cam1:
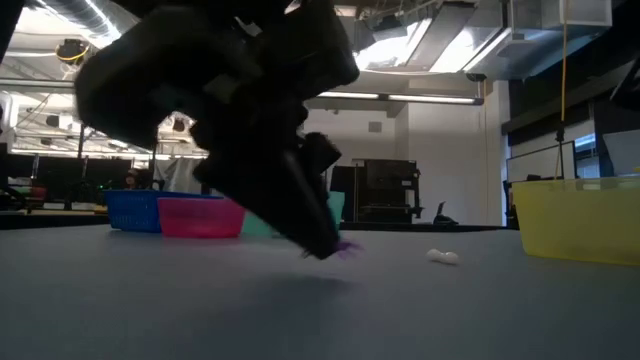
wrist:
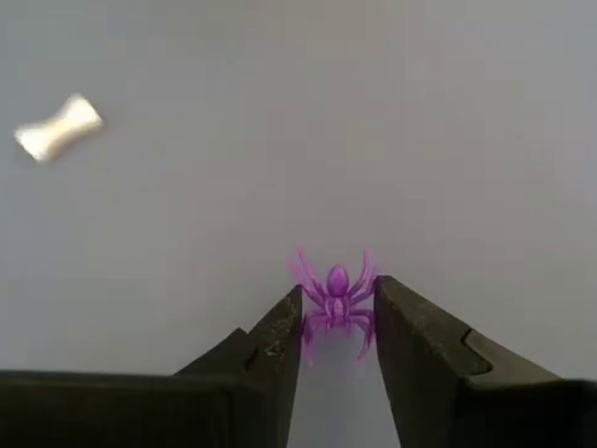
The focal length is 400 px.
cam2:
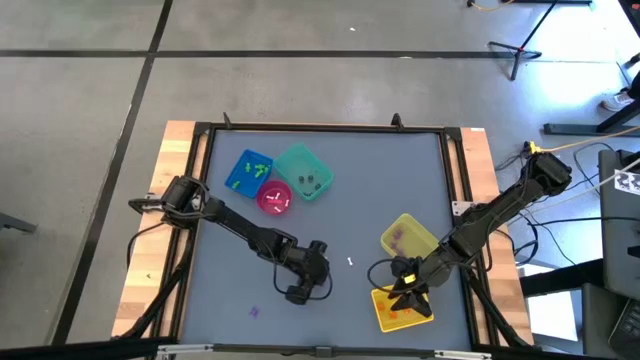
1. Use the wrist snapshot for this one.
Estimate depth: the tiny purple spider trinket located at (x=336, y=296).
12.0 centimeters
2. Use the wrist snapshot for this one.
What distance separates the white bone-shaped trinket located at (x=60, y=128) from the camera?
13.0 centimeters
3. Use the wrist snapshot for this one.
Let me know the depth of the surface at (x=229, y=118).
13.8 centimeters
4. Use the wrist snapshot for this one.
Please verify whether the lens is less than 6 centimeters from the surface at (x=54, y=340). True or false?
false
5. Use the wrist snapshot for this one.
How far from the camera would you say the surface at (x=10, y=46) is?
14.2 centimeters
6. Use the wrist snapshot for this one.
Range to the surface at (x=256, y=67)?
14.6 centimeters
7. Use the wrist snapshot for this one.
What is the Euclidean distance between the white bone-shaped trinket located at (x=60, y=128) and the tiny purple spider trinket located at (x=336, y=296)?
10.4 centimeters
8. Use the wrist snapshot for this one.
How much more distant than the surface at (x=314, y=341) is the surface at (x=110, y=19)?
3.2 centimeters
